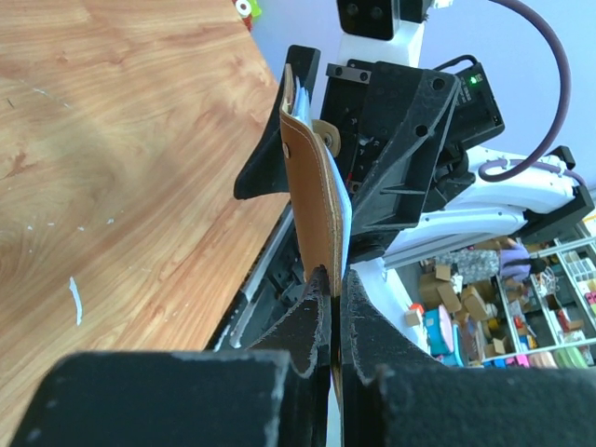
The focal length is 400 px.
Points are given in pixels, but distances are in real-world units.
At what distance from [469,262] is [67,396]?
15.699 feet

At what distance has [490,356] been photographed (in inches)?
160.33

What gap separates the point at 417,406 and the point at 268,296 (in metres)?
0.47

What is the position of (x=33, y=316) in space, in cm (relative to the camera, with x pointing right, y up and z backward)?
(-16.4, -5.8, -26.8)

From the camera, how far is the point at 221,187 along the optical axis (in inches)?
18.96

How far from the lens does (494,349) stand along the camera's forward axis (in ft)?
13.58

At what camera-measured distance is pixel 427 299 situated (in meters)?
4.29

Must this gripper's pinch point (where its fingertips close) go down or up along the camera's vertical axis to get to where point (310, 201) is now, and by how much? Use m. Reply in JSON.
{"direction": "up", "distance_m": 0.027}

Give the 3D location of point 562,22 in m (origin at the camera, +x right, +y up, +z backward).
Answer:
(0.421, 0.321, -0.597)

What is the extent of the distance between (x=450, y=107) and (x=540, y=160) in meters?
0.29

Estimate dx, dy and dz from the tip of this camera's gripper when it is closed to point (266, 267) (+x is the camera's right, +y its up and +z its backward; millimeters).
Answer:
(-52, -36, -358)

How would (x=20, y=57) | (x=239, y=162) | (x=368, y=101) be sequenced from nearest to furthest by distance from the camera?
1. (x=368, y=101)
2. (x=20, y=57)
3. (x=239, y=162)

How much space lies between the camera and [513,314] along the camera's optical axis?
4199mm

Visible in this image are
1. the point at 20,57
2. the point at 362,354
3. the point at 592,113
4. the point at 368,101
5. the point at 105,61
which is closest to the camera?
the point at 362,354

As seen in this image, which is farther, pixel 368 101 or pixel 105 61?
pixel 105 61

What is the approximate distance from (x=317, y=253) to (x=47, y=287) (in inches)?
8.78

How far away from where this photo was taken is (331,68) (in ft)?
0.95

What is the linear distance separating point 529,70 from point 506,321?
4247mm

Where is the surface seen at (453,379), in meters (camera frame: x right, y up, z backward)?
(0.013, -0.013, -0.032)

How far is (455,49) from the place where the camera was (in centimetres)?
67.4

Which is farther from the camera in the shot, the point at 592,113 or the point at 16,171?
the point at 592,113

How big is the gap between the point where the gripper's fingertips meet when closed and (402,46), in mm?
203

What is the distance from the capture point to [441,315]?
12.791 ft

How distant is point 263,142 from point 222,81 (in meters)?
0.35

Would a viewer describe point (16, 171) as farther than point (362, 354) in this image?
Yes

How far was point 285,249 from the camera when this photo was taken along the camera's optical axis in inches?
21.39

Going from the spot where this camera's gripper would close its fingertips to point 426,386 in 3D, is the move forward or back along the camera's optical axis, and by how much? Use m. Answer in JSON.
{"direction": "back", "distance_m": 0.117}
